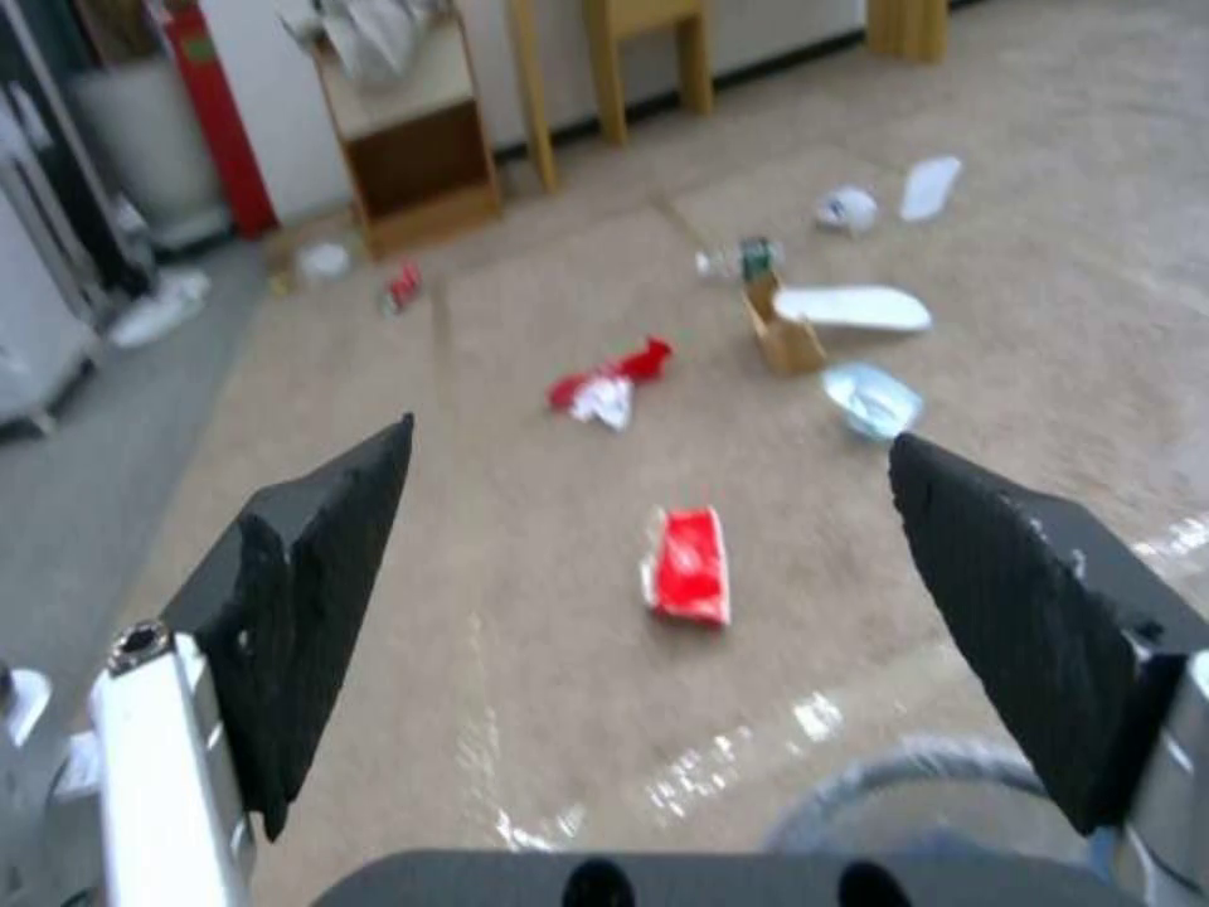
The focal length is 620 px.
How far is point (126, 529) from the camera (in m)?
1.103
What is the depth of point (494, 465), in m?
1.008
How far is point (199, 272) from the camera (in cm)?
206.7
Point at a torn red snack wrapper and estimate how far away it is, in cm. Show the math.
Pixel: (686, 577)
Edges: (641, 570), (726, 566)
Span in pixels = √((726 - 641)² + (570 - 566)²) = 85 px
True span ≈ 10.4 cm
Depth = focal length × true span / span in pixels = 620 × 10.4 / 85 = 75.9 cm
